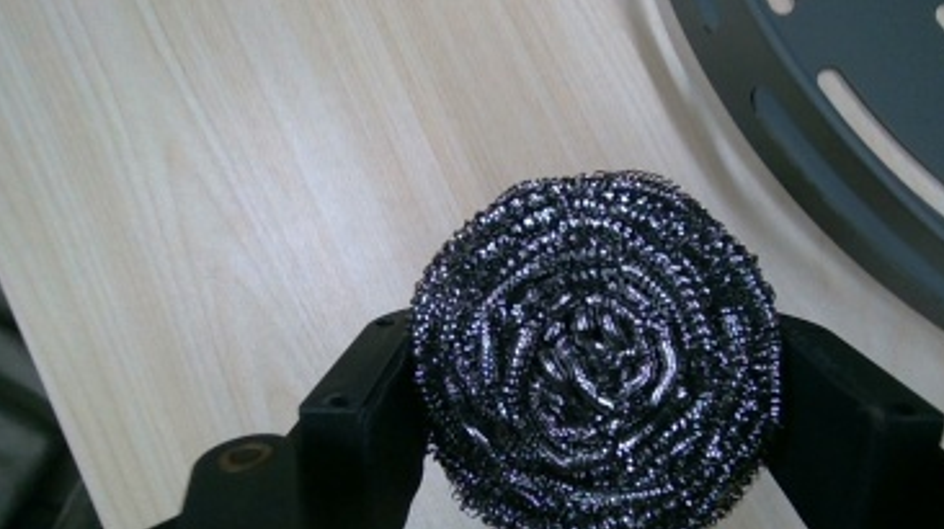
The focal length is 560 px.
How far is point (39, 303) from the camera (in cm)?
18.1
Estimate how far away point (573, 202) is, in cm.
7.3
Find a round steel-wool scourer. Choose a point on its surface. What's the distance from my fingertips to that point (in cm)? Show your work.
Where the fingertips would meet: at (579, 336), depth ≈ 11.2 cm
Round steel-wool scourer: at (594, 326), depth ≈ 6.8 cm
Ahead = object depth − fingertip depth = 6.8 − 11.2 = -4.4 cm
Right of the fingertips ≈ -0.2 cm
Down from the fingertips ≈ -0.4 cm
Straight-line distance = √(ahead² + right² + down²) = √((-4.4)² + (-0.2)² + (-0.4)²) = 4.4 cm
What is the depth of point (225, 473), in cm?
6.0
